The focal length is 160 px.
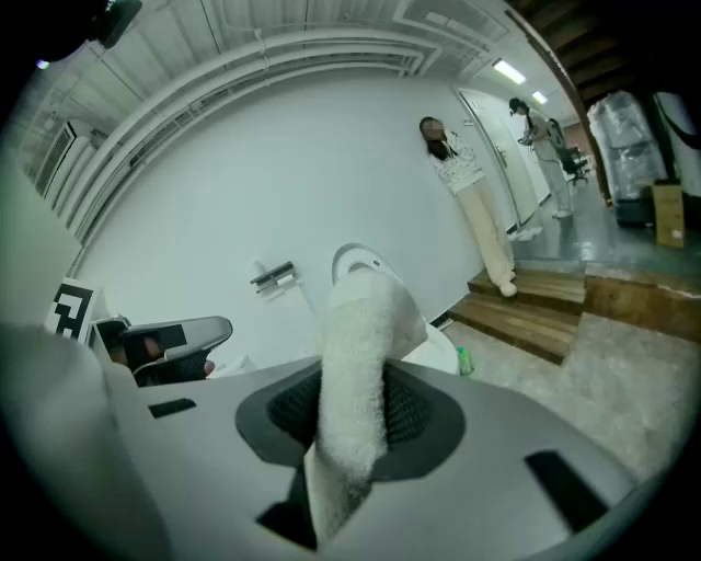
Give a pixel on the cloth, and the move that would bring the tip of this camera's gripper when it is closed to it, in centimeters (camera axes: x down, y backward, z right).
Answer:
(355, 351), offset (-1.0, 1.2, 0.8)

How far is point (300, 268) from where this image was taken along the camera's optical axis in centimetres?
109.0

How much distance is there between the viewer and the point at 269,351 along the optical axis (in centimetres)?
107.1

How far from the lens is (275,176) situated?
3.262 ft

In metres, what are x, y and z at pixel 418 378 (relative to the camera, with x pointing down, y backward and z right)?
(0.052, -0.076, 0.034)

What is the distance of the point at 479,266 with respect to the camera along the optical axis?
145.3cm

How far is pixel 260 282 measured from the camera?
1.015 meters

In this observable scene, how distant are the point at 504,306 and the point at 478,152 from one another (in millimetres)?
1329

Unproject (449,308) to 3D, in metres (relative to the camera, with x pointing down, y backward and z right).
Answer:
(0.276, -1.389, 0.889)

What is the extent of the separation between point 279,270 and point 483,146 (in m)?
2.184

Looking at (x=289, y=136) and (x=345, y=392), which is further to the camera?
(x=289, y=136)

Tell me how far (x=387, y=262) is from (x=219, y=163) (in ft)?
4.680

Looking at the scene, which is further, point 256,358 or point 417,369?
point 256,358

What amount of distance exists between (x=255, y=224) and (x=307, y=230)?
35.8 centimetres

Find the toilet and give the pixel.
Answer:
(438, 348)

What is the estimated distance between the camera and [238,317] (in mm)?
1009

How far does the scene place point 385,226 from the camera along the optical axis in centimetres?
119.6

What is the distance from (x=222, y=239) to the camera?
3.123ft

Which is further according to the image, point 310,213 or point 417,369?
point 310,213
